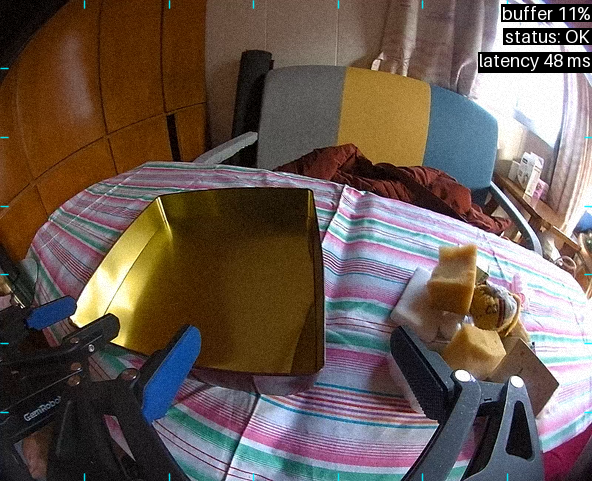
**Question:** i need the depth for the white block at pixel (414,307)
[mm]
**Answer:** approximately 218 millimetres

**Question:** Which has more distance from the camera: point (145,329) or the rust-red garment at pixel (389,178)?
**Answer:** the rust-red garment at pixel (389,178)

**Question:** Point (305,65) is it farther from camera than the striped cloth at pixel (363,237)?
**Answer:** yes

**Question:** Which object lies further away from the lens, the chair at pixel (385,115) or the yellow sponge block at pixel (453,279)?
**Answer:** the chair

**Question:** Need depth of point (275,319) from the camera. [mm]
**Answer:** approximately 231 millimetres

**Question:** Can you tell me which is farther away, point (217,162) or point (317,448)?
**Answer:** point (217,162)

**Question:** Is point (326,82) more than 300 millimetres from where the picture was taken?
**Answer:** yes

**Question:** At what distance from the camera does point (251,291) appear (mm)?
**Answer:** approximately 256 millimetres

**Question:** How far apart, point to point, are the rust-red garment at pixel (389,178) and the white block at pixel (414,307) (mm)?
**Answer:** approximately 429 millimetres

